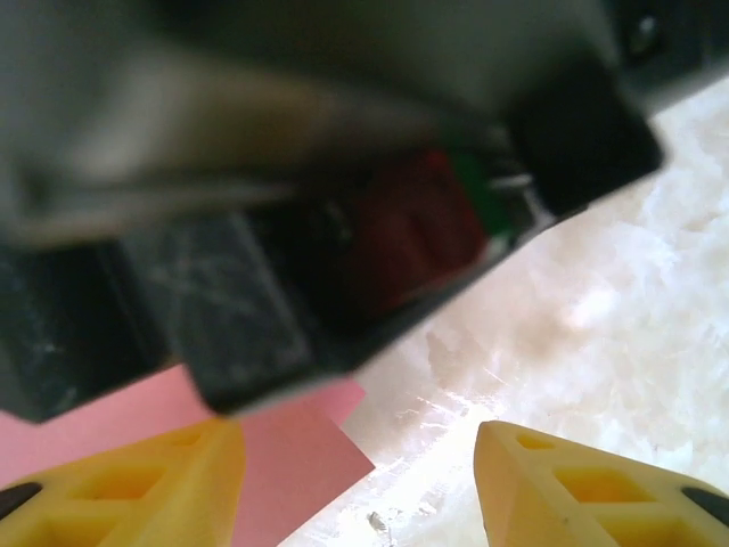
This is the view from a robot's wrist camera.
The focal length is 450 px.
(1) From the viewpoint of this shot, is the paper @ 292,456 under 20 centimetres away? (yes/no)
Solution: Yes.
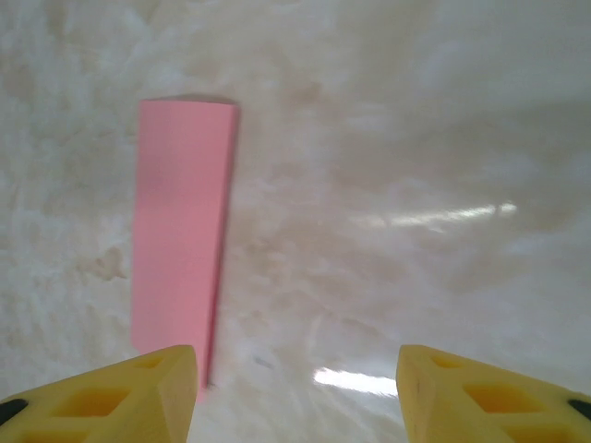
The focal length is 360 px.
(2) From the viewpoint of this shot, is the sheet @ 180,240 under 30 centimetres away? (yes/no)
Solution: Yes.
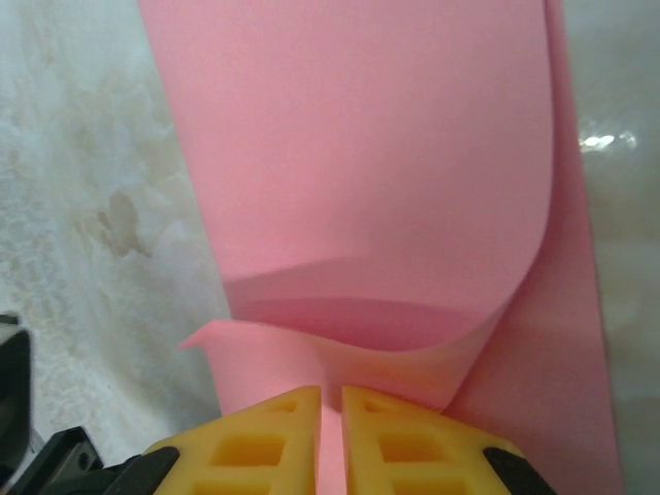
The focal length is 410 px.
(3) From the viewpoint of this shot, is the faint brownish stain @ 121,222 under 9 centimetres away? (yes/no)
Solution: No.
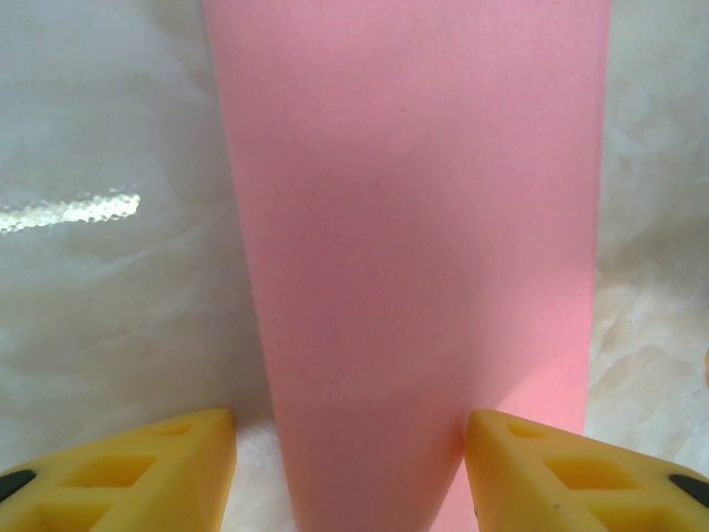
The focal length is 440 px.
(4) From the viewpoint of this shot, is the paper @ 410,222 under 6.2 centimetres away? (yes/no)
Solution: No.
